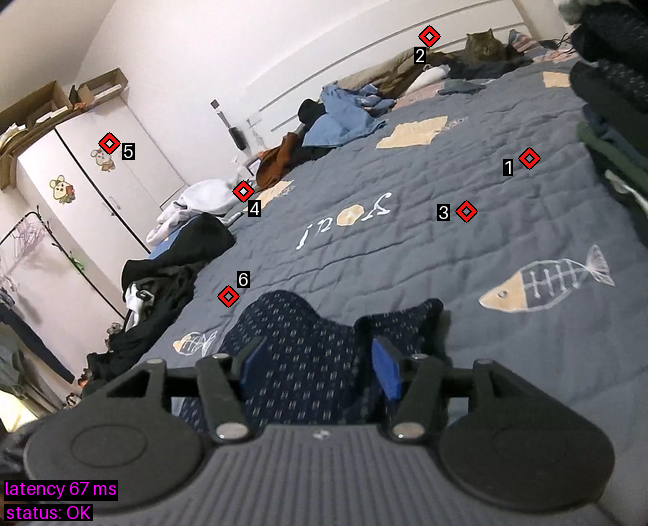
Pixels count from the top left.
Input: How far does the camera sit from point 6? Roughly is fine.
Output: 23 inches
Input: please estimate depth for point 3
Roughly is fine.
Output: 15 inches
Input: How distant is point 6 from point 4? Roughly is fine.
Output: 31 inches
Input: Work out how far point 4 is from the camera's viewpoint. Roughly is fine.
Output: 49 inches
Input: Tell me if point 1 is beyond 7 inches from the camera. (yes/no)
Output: Yes
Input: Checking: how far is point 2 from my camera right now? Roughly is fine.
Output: 45 inches
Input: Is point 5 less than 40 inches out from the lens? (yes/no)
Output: No
